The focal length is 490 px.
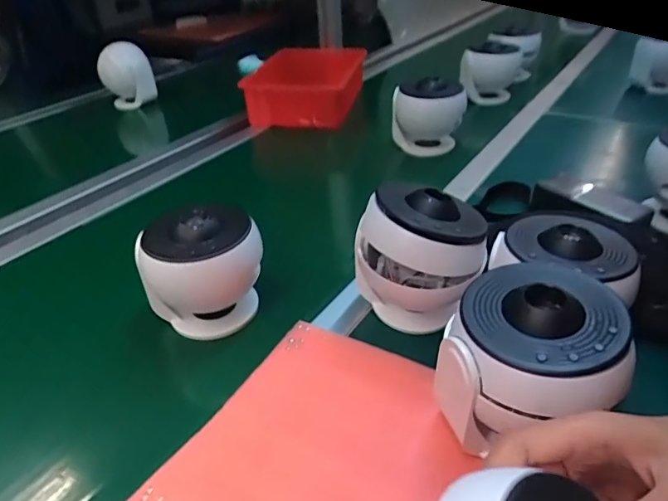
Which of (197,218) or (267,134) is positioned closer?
(197,218)

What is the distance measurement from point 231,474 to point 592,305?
0.281 metres

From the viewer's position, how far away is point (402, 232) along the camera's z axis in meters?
0.404

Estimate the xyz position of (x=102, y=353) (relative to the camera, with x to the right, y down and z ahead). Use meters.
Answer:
(-0.397, 0.177, 0.845)

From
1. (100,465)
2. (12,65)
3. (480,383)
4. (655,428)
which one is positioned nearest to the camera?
(655,428)

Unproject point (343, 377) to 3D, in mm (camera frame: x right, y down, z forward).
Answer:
(8, 113, 436)

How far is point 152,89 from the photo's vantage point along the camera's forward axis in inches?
45.16

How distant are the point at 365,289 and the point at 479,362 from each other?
0.204 meters

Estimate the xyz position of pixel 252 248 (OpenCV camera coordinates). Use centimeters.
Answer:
(-8.3, -0.2, 50.2)

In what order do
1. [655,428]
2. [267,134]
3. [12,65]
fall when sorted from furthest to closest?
[12,65]
[267,134]
[655,428]

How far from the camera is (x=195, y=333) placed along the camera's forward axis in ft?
1.654

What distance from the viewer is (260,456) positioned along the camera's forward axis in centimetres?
38.3

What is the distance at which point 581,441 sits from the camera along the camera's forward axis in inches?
8.84

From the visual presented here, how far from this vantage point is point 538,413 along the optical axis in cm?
29.8

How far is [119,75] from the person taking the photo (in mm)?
1116

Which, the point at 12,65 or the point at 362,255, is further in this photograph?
the point at 12,65

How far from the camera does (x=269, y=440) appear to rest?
1.301 ft

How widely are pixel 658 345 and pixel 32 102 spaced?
164.3 centimetres

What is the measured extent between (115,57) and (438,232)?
979 mm

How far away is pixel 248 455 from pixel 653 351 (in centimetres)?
36.8

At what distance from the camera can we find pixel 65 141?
56.08 inches

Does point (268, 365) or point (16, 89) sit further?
point (16, 89)

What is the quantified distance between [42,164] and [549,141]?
140.5 centimetres
